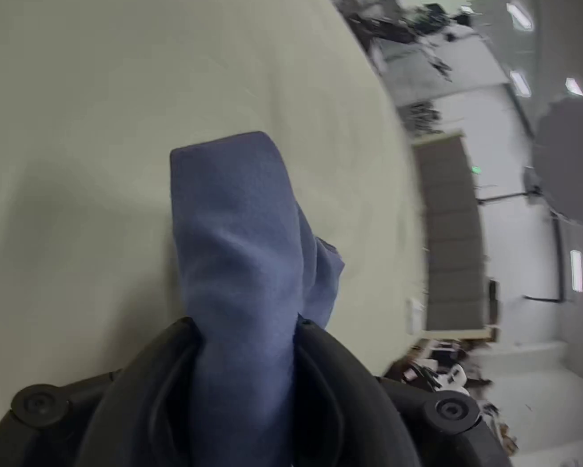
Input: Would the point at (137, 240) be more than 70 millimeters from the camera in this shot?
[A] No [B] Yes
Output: B
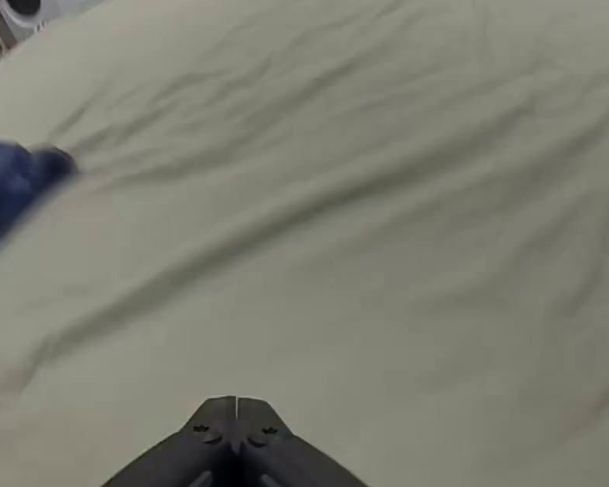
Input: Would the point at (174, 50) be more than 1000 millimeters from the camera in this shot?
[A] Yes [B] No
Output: B
